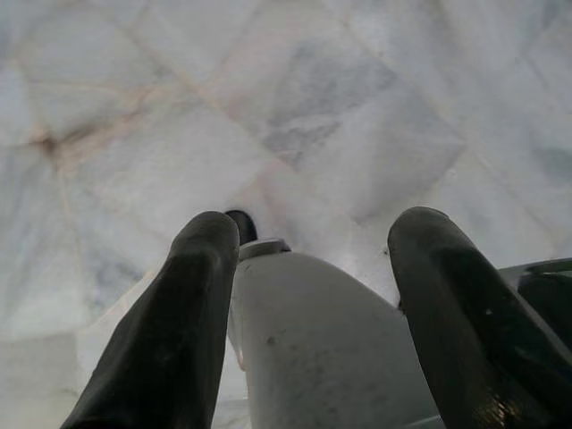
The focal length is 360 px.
Prompt: Find the depth of point 366,160. Reply in plain English.
Response: I'd estimate 636 millimetres.

Prompt: Estimate, in the real 3D scene, the distance from point 258,189 to point 260,81. Reply in plain English.
Response: They're about 181 millimetres apart.

Prompt: Distance from point 379,115 to point 366,160? Reply in plain English.
Response: I get 82 millimetres.

Prompt: Quick one: depth of point 258,189? Reply in plain English.
Response: The camera is 615 millimetres from point 258,189.

Prompt: How far is point 146,54 from me, looking through this camera? Reply in plain English.
Response: Roughly 581 millimetres.

Prompt: Point 46,95 is how far from the camera? Reply in plain English.
Response: The camera is 568 millimetres from point 46,95.

Prompt: From where this photo was taken, how far away is point 189,66? Reply in plain English.
Response: Point 189,66 sits about 590 millimetres away.

